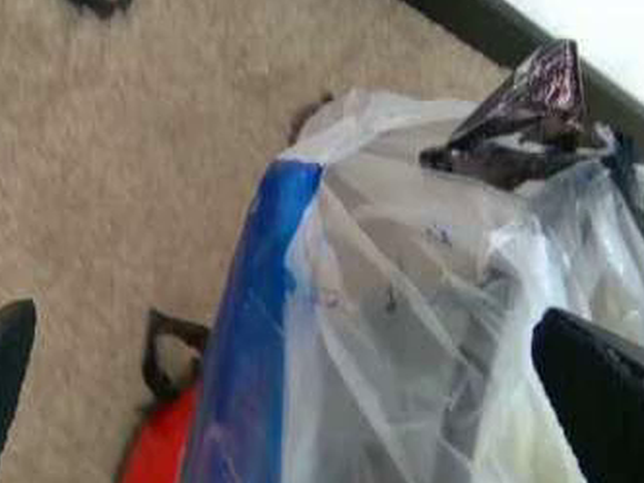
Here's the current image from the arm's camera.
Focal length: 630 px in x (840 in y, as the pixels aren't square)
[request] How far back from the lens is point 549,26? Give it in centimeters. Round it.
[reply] Roughly 63 cm from the viewpoint.
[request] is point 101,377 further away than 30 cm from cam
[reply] yes
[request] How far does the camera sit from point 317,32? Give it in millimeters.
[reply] Looks like 525 mm.
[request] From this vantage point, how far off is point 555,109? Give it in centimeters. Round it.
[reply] It's roughly 20 cm from the lens.
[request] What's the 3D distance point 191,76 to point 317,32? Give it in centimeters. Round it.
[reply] That's roughly 13 cm.
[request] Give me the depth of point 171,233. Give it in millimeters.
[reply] About 413 mm from the camera.
